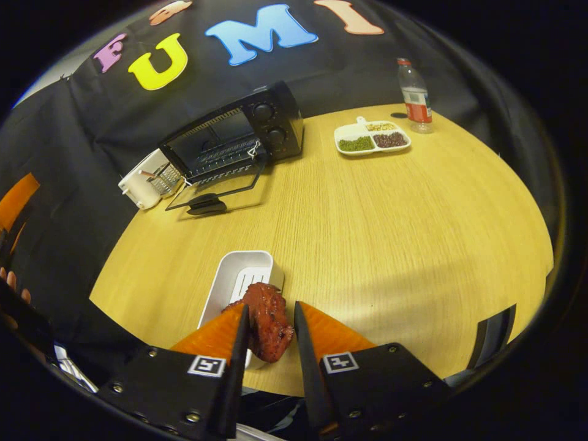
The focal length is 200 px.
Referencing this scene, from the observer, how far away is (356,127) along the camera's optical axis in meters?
0.396

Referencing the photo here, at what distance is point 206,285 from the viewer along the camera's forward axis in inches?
9.78

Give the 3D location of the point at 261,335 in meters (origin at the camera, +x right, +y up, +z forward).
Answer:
(-0.018, -0.085, 0.106)

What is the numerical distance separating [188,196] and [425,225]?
470mm

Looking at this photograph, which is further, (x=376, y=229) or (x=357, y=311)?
(x=376, y=229)

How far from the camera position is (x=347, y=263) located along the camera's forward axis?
0.210 meters

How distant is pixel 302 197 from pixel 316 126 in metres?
0.348

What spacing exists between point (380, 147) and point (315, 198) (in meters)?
0.175

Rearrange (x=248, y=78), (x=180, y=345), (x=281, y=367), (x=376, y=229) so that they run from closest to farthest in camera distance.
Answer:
(x=180, y=345) → (x=281, y=367) → (x=376, y=229) → (x=248, y=78)

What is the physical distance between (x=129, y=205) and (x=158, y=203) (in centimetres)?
58.7

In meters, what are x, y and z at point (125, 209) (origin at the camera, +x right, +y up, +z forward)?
(-0.967, 0.084, 0.835)

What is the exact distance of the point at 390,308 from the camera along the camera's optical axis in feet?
0.519

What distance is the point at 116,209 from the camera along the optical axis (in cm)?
78.3

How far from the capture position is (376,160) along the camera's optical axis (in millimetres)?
323

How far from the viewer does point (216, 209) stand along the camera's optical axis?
1.156 feet

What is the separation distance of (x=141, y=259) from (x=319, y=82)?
795mm

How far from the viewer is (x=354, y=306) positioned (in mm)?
173

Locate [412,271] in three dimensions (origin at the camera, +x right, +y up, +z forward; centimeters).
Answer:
(12.7, -5.8, 17.6)

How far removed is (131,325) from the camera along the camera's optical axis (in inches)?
8.54

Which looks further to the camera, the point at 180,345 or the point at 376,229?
the point at 376,229

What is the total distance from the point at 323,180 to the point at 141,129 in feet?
2.889

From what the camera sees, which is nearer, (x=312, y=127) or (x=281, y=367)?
(x=281, y=367)

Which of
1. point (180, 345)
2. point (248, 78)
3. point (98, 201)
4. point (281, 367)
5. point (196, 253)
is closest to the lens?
point (180, 345)
